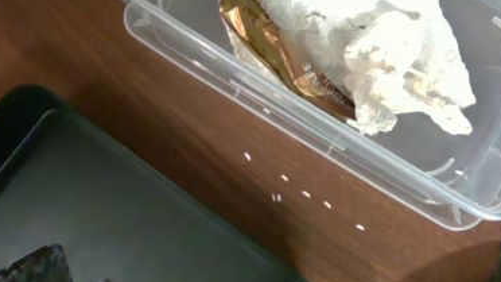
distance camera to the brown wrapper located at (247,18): 33.9 cm.
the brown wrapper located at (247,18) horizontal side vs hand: Left.
